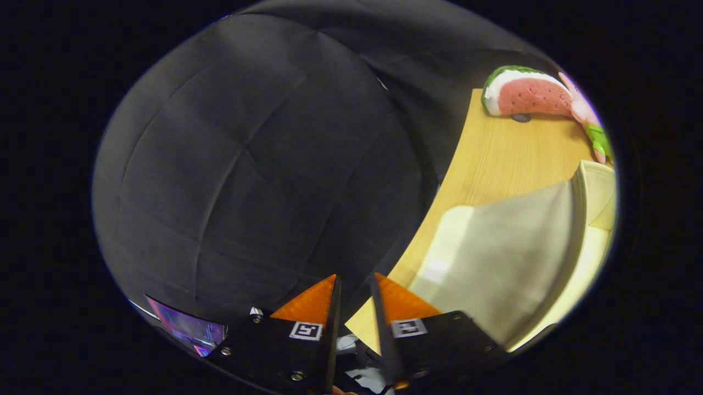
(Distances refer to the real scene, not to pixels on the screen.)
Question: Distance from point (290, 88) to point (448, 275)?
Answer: about 28.3 inches

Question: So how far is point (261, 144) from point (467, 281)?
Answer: about 24.8 inches

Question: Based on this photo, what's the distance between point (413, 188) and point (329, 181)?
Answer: about 17.8 inches

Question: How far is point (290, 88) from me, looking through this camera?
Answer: about 17.8 inches

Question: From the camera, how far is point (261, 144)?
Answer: about 18.4 inches

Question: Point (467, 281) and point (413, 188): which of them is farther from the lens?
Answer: point (413, 188)

